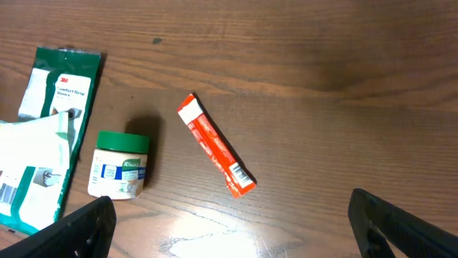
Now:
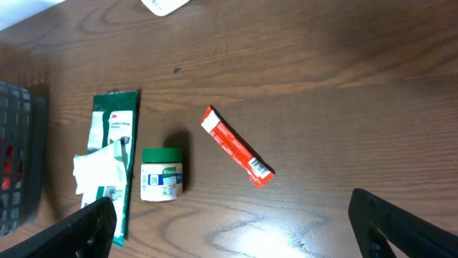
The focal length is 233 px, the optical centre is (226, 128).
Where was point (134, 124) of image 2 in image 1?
[91, 95]
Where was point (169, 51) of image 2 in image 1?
[151, 15]
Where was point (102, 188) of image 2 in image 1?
[33, 168]
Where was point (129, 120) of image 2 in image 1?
[85, 89]
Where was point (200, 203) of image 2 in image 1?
[161, 204]
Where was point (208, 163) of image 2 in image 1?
[179, 159]
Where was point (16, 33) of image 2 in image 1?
out of view
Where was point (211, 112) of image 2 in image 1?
[193, 100]
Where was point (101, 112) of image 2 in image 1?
[46, 72]
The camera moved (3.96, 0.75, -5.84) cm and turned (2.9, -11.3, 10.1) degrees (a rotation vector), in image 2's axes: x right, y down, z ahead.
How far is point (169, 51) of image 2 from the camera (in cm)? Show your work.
Same point in image 1: (151, 15)
Lens distortion: small
With the camera's turn undone = (151, 15) rotated by (-2.9, 11.3, -10.1) degrees = (184, 44)
Parallax in x = 184 − 169 = 15 px
Pixels from centre = 184 − 226 = -42 px
Depth = (focal length × move right − pixels from centre × move ahead) ÷ parallax = (233 × 3.96 − (-42) × (-5.84)) ÷ 15 = (922.68 − 245.28) ÷ 15 = 677.4 ÷ 15 = 45.2 cm
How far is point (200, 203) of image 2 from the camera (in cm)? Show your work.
Same point in image 1: (161, 204)
Lens distortion: small
With the camera's turn undone = (161, 204) rotated by (-2.9, 11.3, -10.1) degrees = (223, 221)
Parallax in x = 223 − 200 = 23 px
Pixels from centre = 223 − 226 = -3 px
Depth = (focal length × move right − pixels from centre × move ahead) ÷ parallax = (233 × 3.96 − (-3) × (-5.84)) ÷ 23 = (922.68 − 17.52) ÷ 23 = 905.16 ÷ 23 = 39.4 cm
